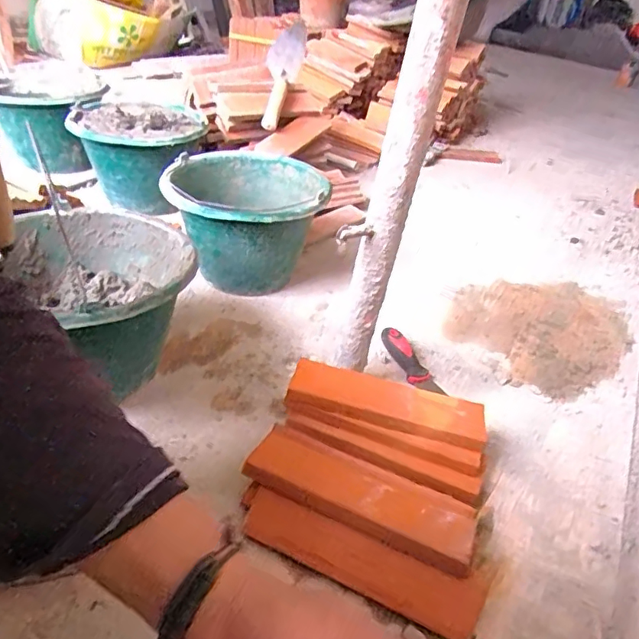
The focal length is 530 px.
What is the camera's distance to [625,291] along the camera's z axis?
106.5cm

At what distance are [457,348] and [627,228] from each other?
75.4 centimetres

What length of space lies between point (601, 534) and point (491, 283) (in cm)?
53.1

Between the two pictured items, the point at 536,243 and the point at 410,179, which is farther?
the point at 536,243

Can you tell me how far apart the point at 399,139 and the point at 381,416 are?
30.0cm

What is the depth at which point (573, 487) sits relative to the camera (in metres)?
0.634

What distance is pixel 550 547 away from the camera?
564mm

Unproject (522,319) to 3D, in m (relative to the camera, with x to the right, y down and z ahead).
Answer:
(0.358, 0.001, 0.936)

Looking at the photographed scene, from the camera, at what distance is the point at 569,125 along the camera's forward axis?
214.2 centimetres

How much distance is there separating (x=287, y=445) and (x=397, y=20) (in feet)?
5.265

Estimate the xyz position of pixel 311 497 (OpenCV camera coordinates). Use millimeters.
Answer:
(-8, 174, 518)

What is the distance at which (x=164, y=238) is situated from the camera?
0.715 m

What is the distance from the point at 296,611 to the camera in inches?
9.62

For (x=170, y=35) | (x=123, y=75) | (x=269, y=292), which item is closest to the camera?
(x=269, y=292)

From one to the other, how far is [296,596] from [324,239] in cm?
90.0

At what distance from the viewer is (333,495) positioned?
51.4 cm

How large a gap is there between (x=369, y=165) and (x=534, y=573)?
1.179m

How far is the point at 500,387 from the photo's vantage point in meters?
0.763

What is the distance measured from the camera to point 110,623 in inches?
17.57

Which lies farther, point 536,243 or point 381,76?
point 381,76

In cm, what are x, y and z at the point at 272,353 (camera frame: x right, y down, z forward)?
(-6.9, 5.0, 78.2)

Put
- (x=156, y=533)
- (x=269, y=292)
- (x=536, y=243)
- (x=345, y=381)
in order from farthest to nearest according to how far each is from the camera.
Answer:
(x=536, y=243)
(x=269, y=292)
(x=345, y=381)
(x=156, y=533)
